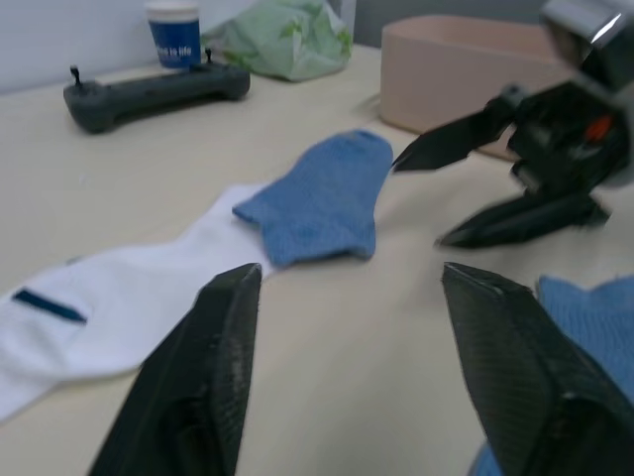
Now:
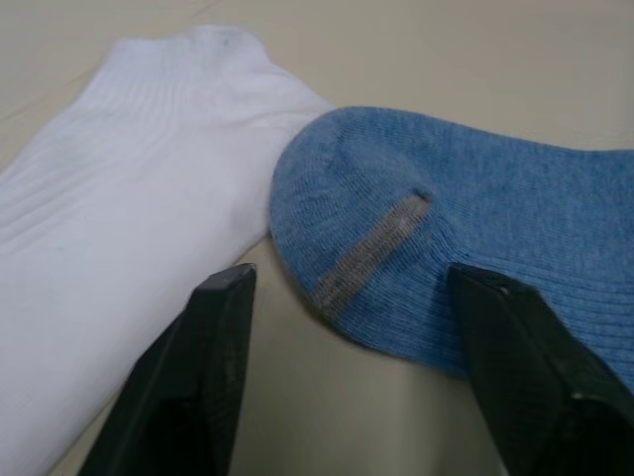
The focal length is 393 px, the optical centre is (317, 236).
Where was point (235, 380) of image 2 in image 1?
on the gripper
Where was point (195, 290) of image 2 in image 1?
on the gripper
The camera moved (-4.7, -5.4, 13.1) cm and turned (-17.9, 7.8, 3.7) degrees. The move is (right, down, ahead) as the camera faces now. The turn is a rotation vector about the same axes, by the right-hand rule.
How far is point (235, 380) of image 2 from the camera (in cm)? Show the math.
Match in image 1: it moves with the camera, so can't triangulate
Estimated depth ≈ 7.5 cm
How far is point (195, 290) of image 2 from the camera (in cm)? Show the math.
Match in image 1: it moves with the camera, so can't triangulate
Estimated depth ≈ 7.5 cm
